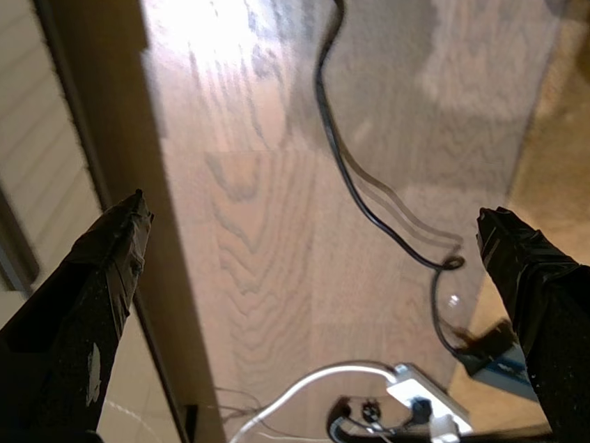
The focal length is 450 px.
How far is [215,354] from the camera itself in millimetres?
727

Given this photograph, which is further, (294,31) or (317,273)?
(317,273)

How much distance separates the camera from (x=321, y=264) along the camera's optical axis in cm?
61.9

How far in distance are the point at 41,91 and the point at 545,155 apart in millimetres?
509

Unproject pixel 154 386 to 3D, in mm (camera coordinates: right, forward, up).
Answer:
(-180, 573, -211)

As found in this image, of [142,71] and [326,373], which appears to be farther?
[326,373]

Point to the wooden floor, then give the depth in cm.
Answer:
(260,191), 54.6 cm

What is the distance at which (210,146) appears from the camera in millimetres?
509

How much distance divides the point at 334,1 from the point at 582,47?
0.249 metres

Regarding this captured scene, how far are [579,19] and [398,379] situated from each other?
0.553 m

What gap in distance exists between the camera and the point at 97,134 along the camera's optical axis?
497 millimetres

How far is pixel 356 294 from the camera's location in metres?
0.655

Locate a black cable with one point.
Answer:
[338,153]

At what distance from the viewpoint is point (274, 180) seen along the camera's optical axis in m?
0.537

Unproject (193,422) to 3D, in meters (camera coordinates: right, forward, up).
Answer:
(-0.182, 0.802, -0.360)

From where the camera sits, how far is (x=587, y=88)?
1.591 feet

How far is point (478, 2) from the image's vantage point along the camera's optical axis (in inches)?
17.12

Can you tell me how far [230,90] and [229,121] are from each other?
0.110 feet

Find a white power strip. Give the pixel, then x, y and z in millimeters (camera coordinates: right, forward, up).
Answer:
(411, 388), at (193, 754, -276)

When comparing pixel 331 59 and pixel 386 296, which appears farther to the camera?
pixel 386 296
